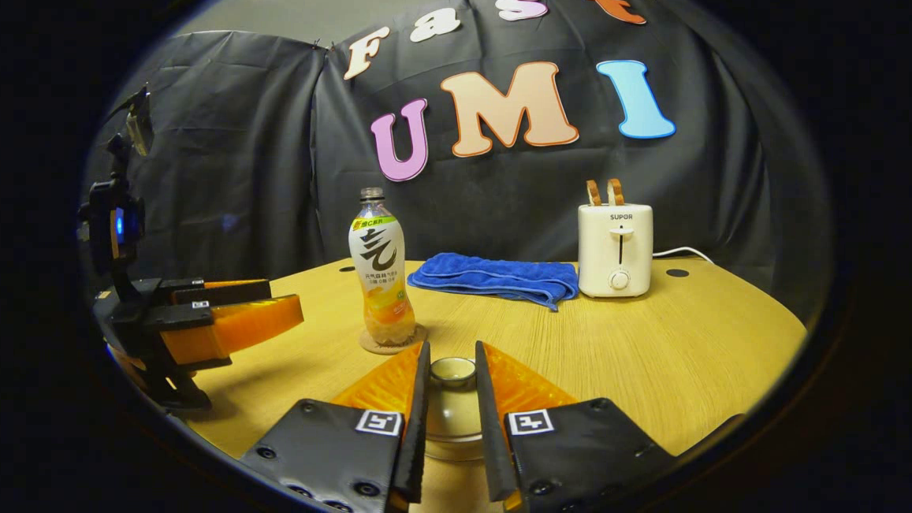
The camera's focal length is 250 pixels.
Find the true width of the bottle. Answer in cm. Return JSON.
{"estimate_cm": 5.1}
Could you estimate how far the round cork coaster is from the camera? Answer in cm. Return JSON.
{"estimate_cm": 28.4}
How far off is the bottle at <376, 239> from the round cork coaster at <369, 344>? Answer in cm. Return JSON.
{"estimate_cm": 16.5}
